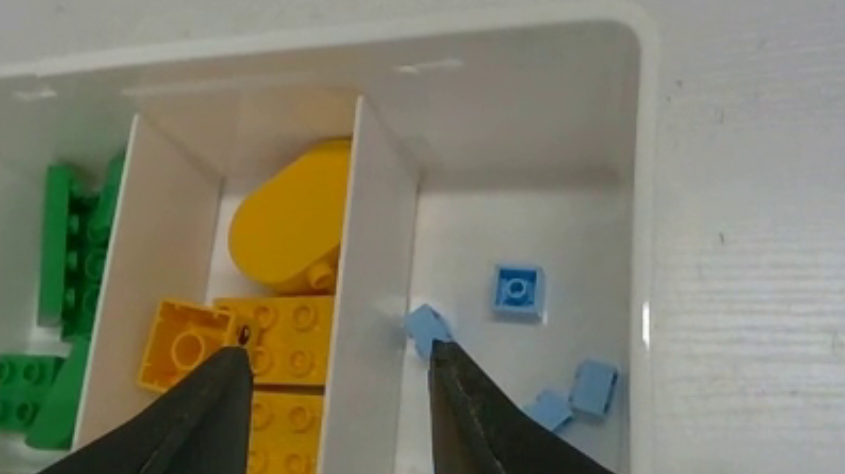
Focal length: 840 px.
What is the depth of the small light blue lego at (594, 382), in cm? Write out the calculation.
True size ≈ 1.6 cm
Endpoints: (587, 413), (600, 362)
Size in pixels = √((600 − 587)² + (413 − 362)²) = 53 px
Depth = focal length × true size / size in pixels = 840 × 1.6 / 53 = 25.4 cm
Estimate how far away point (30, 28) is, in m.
0.426
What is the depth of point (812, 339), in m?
0.260
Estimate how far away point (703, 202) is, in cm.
28.3
